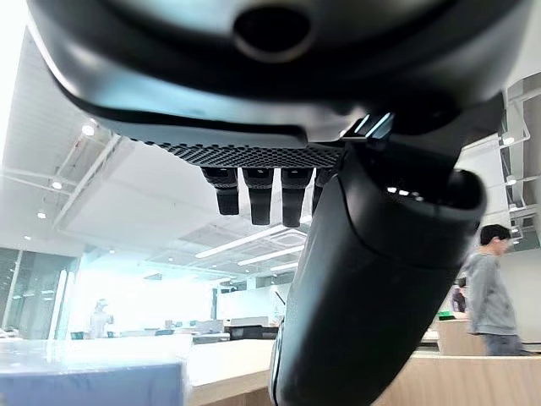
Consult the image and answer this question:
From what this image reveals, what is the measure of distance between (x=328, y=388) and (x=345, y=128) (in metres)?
0.07

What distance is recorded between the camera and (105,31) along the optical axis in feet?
0.14

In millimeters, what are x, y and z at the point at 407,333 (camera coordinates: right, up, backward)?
(32, -31, -65)

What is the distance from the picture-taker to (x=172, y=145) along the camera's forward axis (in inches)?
2.89

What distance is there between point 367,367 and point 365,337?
0.01 metres

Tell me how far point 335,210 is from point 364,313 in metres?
0.03

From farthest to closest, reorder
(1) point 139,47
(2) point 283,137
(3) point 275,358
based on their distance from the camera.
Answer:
(3) point 275,358 → (2) point 283,137 → (1) point 139,47

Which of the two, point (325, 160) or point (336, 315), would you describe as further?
point (325, 160)

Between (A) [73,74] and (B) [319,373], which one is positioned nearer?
(A) [73,74]

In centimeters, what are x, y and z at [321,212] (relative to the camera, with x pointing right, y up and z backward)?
(1.1, 0.0, -7.0)

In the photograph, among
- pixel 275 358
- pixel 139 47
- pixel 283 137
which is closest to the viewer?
pixel 139 47

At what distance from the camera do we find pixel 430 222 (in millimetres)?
53

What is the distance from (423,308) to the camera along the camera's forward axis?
0.06m

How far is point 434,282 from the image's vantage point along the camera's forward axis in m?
0.06

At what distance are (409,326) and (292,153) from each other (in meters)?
0.06

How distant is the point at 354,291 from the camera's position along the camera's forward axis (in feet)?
0.21

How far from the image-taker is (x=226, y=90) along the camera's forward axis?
5.2 centimetres

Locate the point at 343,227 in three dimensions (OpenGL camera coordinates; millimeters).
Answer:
(15, -3, -61)

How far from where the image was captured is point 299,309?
0.07 meters

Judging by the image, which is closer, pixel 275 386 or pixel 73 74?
pixel 73 74

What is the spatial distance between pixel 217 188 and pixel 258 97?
0.10 metres

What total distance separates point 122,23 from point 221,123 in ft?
0.08

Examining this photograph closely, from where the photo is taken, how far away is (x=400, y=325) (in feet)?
0.21
